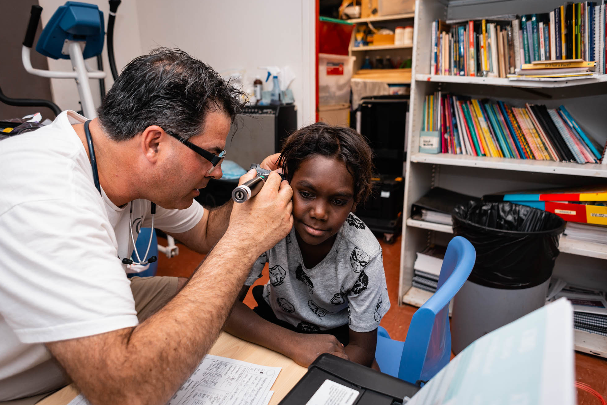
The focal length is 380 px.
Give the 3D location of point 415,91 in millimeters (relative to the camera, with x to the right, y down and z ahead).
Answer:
(620, -616, 2091)

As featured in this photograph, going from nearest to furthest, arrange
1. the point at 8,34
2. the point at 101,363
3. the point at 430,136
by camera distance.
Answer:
the point at 101,363
the point at 430,136
the point at 8,34

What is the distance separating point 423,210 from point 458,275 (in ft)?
4.90

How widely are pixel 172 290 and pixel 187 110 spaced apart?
80cm

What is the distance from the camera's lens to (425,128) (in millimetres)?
2271

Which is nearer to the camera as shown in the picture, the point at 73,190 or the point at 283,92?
the point at 73,190

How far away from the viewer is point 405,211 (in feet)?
7.32

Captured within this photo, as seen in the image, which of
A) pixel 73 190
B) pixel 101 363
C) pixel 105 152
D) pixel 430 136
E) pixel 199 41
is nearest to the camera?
pixel 101 363

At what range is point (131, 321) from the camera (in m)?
0.67

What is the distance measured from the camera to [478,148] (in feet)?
7.13

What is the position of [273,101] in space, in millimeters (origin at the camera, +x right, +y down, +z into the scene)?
(-239, -795, 2953)

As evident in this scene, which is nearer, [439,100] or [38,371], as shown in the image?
[38,371]

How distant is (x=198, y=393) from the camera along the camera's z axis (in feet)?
2.39

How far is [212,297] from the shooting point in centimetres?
74

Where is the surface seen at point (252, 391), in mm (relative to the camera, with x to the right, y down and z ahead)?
(-98, 364, 721)

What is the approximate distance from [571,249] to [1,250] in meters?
2.18

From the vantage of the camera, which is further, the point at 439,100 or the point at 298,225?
the point at 439,100

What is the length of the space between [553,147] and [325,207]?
1.62m

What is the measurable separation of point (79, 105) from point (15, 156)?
2814 mm

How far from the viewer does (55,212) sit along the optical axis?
696 millimetres

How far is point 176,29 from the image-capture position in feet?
11.0

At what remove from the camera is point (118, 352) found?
24.6 inches

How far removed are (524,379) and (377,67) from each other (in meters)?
4.57
